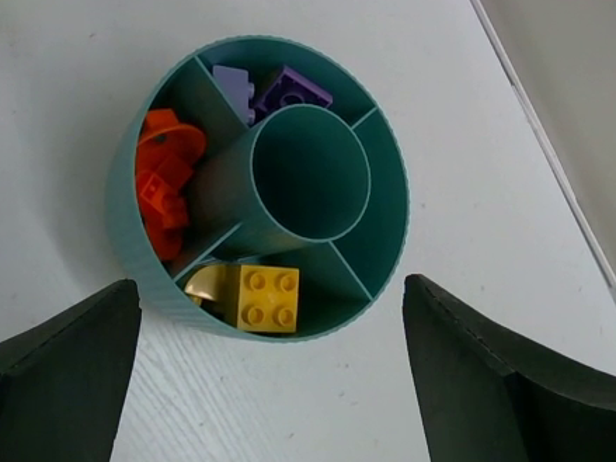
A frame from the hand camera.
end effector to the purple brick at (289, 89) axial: 161 mm
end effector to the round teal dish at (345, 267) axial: 76 mm
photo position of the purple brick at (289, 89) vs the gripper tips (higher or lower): higher
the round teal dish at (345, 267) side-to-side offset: 33 mm right
